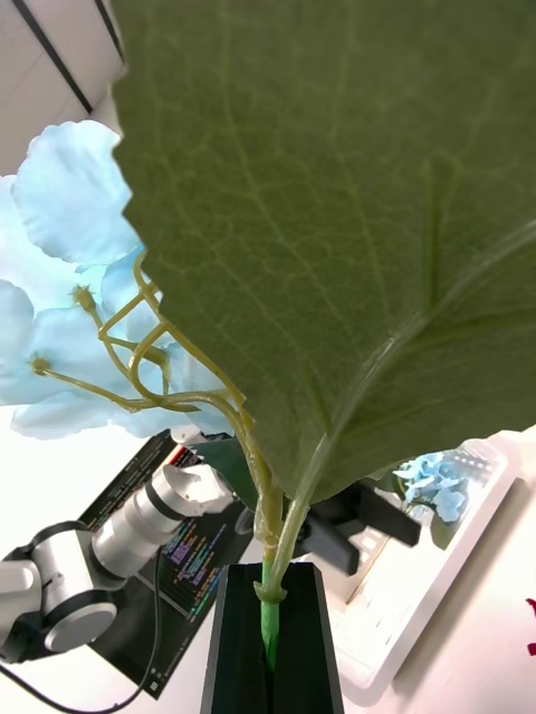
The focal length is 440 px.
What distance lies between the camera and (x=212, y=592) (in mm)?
1778

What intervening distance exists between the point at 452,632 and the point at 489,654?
0.221ft

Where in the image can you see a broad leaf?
[359,224]

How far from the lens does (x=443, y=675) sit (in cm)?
46.4

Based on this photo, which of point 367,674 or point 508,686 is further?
point 367,674

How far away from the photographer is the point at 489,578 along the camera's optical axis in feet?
1.606

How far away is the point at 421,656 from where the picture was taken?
20.09 inches

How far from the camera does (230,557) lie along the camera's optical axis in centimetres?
186.8

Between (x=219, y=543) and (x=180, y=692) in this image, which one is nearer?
(x=180, y=692)

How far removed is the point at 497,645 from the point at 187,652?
61.86 inches

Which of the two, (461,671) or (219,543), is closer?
(461,671)

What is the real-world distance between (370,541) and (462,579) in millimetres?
252

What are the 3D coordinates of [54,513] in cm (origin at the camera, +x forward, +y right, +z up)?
(174.1, -83.2, -62.1)

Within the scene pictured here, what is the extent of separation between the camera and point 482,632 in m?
0.451

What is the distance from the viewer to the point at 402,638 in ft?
1.662

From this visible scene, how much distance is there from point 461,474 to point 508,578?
0.200 m

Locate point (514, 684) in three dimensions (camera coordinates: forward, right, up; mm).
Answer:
(384, 222, -288)

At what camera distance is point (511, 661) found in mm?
400
